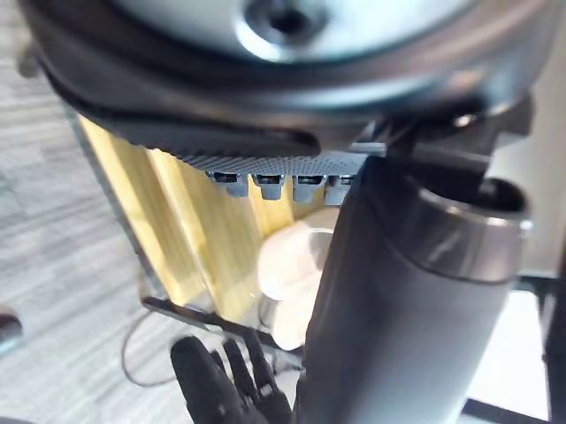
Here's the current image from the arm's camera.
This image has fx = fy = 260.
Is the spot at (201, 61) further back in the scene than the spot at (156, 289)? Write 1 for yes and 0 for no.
0

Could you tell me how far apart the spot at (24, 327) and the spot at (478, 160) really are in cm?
76.3 cm

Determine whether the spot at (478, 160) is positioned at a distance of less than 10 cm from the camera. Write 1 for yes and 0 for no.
1

